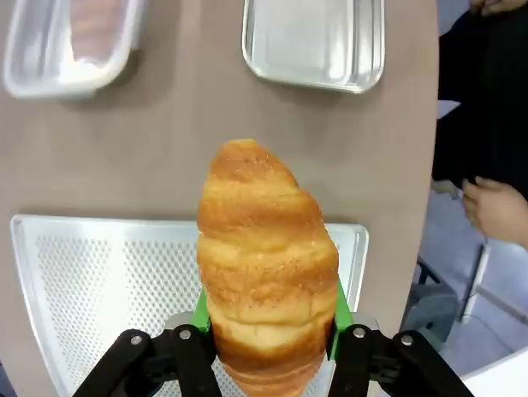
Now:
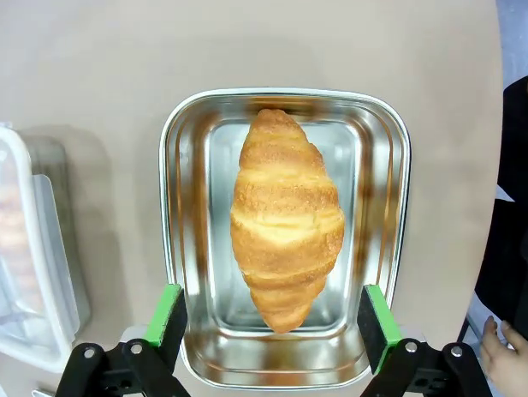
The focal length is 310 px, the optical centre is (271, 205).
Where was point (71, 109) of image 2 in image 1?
out of view
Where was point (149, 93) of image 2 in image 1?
out of view
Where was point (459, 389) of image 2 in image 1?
on the gripper
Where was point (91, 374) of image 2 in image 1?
on the gripper
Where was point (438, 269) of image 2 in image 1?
[407, 56]
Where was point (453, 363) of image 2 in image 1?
on the gripper
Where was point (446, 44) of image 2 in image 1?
out of view
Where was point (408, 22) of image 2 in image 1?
out of view
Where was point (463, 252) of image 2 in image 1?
[422, 49]
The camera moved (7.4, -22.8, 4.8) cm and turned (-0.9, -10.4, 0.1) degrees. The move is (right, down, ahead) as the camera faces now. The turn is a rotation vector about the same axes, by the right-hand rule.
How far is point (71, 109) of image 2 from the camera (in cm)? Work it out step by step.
In image 1: out of view, so can't triangulate
Estimated depth ≈ 19.4 cm
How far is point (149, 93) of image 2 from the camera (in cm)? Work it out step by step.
In image 1: out of view, so can't triangulate
Estimated depth ≈ 19.3 cm
